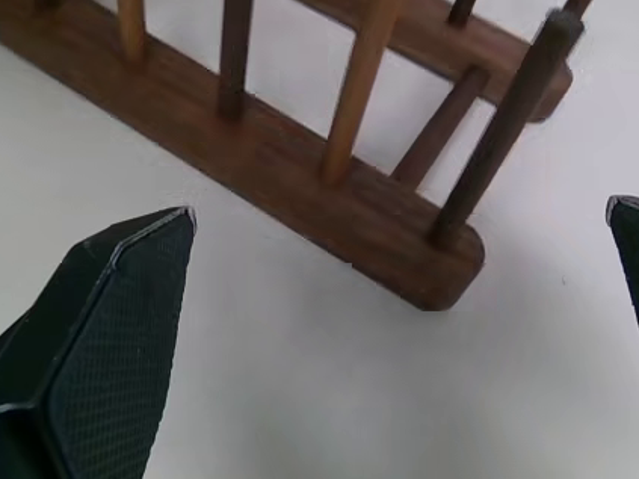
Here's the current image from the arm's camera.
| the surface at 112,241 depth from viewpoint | 8 centimeters |
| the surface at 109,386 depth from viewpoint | 7 centimeters |
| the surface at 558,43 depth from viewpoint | 11 centimeters |
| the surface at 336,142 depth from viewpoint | 17 centimeters |
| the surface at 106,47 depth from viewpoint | 20 centimeters |
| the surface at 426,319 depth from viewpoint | 18 centimeters |
